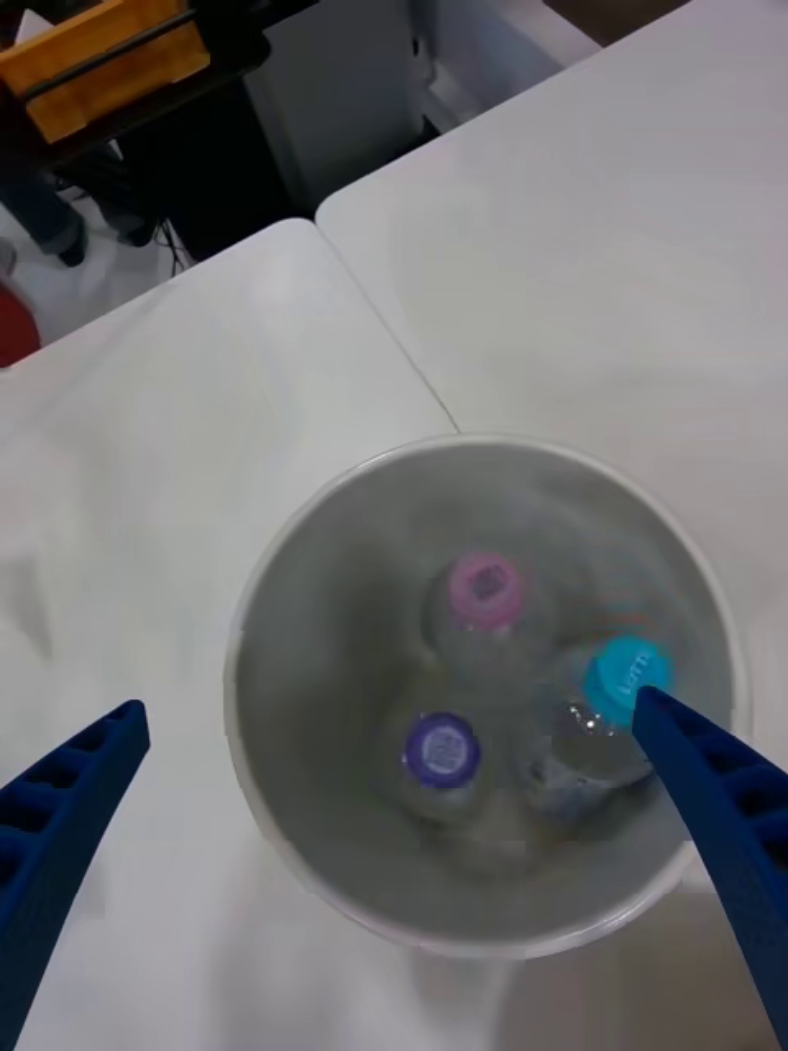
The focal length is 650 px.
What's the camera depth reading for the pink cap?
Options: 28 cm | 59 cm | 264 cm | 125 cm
28 cm
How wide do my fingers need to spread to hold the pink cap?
3 cm.
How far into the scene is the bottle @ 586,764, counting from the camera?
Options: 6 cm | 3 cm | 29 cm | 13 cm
29 cm
